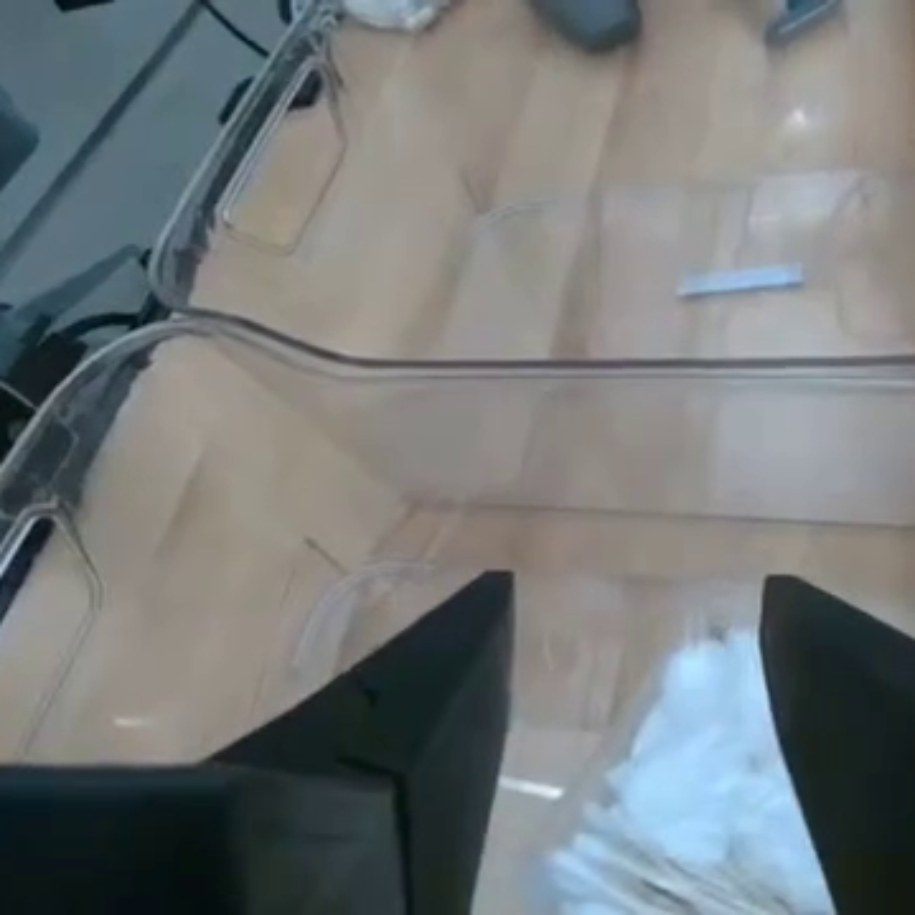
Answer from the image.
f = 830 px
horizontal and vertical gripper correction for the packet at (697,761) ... right by 17 mm; down by 73 mm
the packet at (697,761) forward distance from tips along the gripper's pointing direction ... 55 mm
